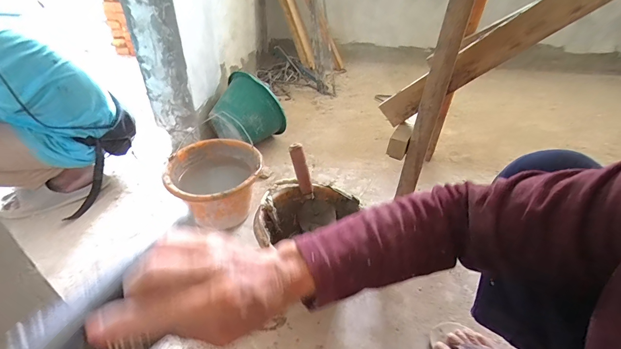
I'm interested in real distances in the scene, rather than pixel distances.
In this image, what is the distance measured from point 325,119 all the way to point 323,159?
28.3 centimetres

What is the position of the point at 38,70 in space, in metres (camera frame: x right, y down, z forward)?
(-0.604, -0.230, 0.715)

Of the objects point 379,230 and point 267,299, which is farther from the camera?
point 379,230

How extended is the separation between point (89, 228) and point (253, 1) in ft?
3.71

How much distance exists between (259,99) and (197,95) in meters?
0.20

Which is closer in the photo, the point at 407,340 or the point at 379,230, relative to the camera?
the point at 379,230

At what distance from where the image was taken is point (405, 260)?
13.69 inches

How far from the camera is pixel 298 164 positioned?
2.324ft

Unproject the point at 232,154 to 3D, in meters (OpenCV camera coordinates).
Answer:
(-0.224, -0.059, 0.930)

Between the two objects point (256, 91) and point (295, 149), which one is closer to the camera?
point (295, 149)

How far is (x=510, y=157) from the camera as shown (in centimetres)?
128.7

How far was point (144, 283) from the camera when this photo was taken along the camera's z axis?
0.710 ft

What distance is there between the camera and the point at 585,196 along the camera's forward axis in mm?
245

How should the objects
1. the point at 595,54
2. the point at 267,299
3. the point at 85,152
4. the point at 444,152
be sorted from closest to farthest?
the point at 267,299, the point at 85,152, the point at 444,152, the point at 595,54

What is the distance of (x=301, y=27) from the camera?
1569 mm

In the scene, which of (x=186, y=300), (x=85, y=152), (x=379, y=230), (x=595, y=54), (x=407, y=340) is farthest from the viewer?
(x=595, y=54)

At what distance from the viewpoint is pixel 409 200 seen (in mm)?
362

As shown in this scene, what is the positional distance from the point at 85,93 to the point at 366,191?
2.664ft

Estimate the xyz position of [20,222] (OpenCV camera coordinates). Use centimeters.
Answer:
(-76.1, 12.6, 84.5)

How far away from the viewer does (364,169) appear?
1.12 metres

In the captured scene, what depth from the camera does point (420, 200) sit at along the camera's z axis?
13.95 inches

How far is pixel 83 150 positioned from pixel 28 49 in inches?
10.60

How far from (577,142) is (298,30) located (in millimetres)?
1345
